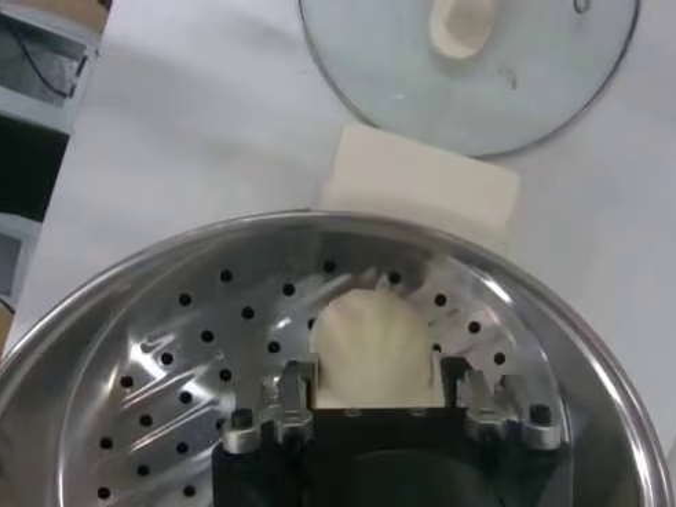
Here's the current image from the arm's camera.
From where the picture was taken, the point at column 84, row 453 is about 9.5 inches away.
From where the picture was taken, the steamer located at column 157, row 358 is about 9.5 inches away.
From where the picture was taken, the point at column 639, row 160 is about 15.0 inches away.
